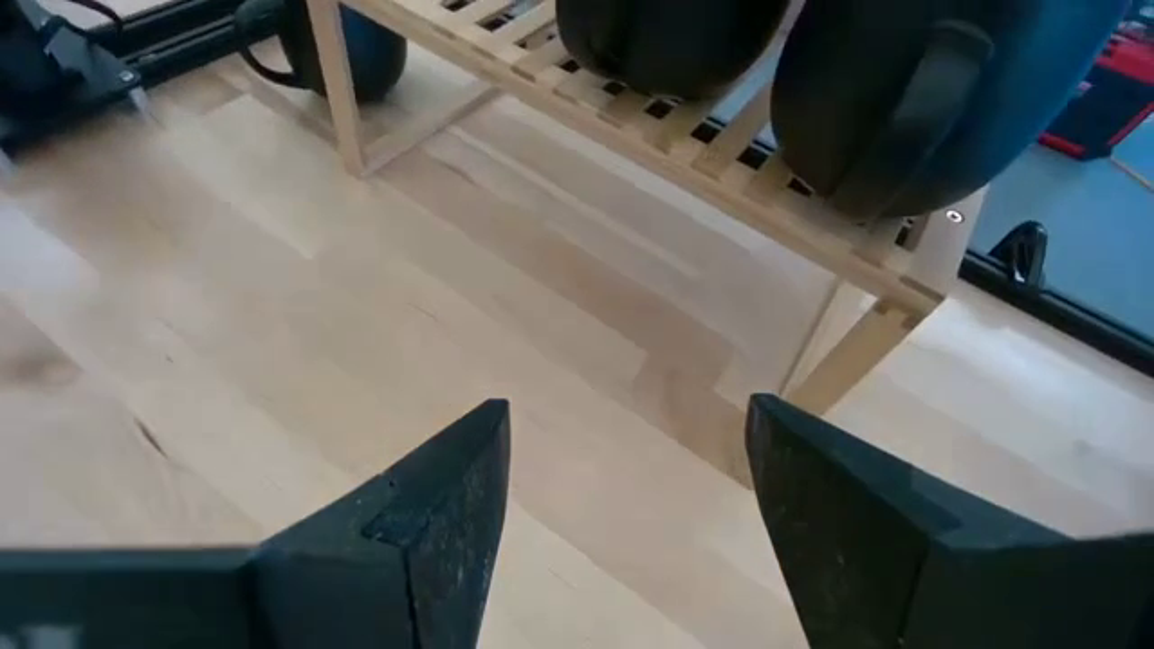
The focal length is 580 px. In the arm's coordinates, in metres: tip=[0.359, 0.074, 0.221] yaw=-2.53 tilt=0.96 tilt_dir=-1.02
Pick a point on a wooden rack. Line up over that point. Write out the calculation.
Wooden rack: at (494, 35)
Spot straight below the gripper: (560, 611)
Offset right in the image: about -0.049 m
Offset up in the image: about 0.256 m
Image right, in the arm's axes = (cos(yaw), sin(yaw)) = (cos(-2.53), sin(-2.53)) = (-0.819, -0.574)
Image up, in the arm's axes = (-sin(yaw), cos(yaw)) = (0.574, -0.819)
Move = offset right * image right + offset up * image up = -0.049 * (-0.819, -0.574) + 0.256 * (0.574, -0.819) = (0.187, -0.182) m
Goal = tip + move = (0.359, 0.074) + (0.187, -0.182) = (0.546, -0.108) m
Length of the move = sqrt(0.187^2 + (-0.182)^2) = 0.261 m
Lined up before the move (within 0.02 m)? 0.261 >= 0.02, so no
